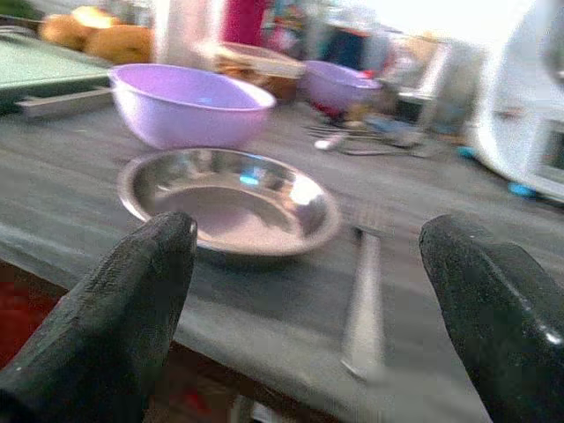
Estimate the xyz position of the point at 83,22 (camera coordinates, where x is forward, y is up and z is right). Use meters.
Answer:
(0.527, 0.275, -0.293)

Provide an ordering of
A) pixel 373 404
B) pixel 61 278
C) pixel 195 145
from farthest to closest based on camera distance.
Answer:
pixel 195 145
pixel 61 278
pixel 373 404

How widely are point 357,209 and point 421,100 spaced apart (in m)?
0.40

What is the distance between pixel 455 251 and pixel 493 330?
0.063ft

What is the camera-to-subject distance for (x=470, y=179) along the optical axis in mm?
444

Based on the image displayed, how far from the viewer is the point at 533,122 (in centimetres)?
44.5

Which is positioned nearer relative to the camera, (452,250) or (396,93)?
(452,250)

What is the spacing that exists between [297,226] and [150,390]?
0.18 m

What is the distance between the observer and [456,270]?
79 millimetres

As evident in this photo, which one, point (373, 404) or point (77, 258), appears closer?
point (373, 404)

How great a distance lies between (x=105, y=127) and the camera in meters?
0.33

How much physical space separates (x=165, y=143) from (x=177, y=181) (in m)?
0.04

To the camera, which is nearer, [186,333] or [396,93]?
[186,333]

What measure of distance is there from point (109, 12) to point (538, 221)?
74.0 cm

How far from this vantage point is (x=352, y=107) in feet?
1.83

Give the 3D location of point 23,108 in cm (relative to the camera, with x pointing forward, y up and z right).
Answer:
(30.5, 8.5, -22.1)

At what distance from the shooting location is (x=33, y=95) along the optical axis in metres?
0.34

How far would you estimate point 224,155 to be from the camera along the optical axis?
0.27 metres

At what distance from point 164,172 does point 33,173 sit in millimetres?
88

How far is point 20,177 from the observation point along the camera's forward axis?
233 mm

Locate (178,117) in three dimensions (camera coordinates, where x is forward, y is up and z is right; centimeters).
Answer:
(25.6, 6.5, -7.3)

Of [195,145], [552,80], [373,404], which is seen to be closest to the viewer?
[373,404]

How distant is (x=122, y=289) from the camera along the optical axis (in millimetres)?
62
